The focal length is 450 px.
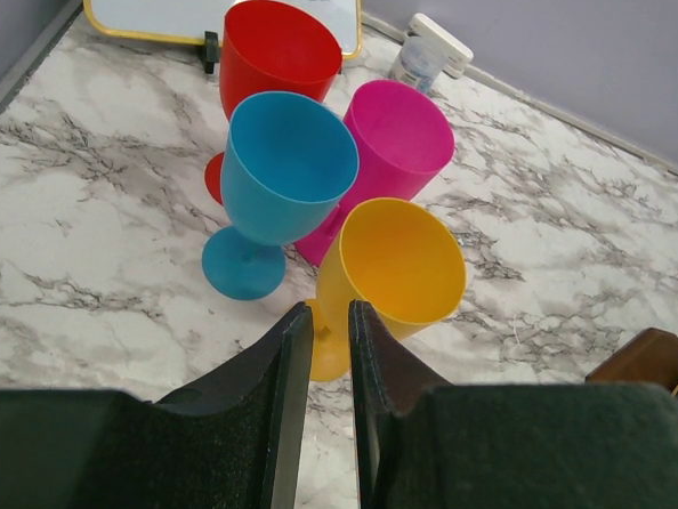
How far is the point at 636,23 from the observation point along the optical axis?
1.981 feet

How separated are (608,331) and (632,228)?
20.5 cm

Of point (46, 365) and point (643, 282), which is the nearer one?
point (46, 365)

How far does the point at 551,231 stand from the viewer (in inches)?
22.72

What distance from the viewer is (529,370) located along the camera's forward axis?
0.464m

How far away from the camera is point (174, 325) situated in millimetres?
360

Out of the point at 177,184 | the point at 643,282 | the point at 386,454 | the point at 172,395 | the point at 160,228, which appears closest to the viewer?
the point at 386,454

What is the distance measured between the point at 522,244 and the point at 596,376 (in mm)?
169

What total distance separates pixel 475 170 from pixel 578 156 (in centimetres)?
22.3

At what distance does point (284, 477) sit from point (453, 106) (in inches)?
24.12

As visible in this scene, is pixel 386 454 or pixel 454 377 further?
pixel 454 377

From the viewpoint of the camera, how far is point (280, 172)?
1.089ft

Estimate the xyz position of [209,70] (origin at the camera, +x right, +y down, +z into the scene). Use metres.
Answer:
(-0.138, -0.196, 0.478)

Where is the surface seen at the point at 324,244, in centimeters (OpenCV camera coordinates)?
(-1.4, -1.0, 43.9)

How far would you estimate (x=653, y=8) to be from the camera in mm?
584

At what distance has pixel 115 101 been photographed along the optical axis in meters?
0.433

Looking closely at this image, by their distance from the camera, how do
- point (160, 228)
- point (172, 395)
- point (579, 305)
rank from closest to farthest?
point (172, 395), point (160, 228), point (579, 305)

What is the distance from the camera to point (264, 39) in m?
0.334

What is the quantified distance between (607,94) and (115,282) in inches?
29.71

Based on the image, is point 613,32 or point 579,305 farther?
point 613,32

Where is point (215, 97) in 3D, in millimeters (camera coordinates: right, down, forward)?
(-132, -167, 478)

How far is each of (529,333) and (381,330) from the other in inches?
16.83

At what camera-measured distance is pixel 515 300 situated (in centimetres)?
50.0
